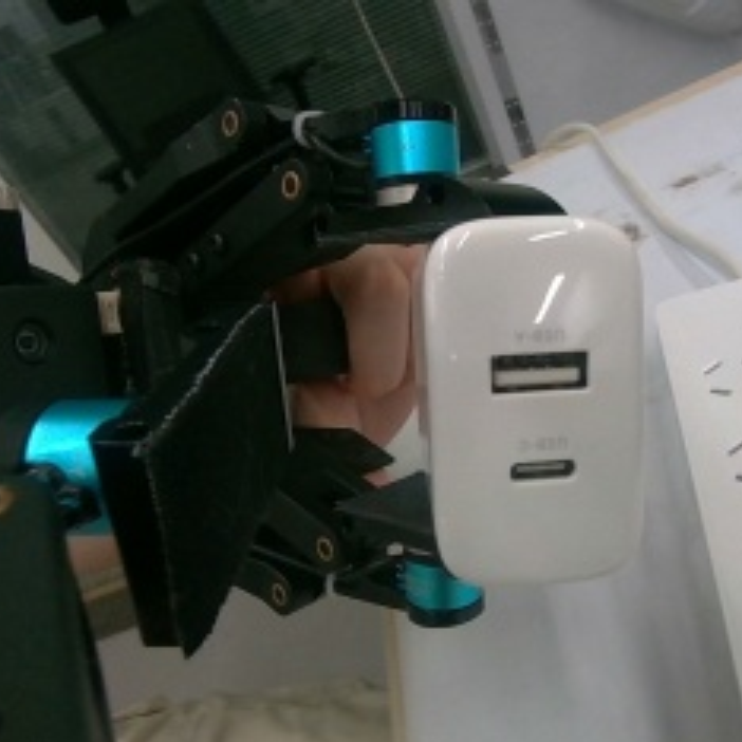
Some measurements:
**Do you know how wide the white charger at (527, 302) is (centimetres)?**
2.9 cm.

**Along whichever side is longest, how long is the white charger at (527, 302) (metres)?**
0.049 m.

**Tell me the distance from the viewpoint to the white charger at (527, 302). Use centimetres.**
9.0 cm.

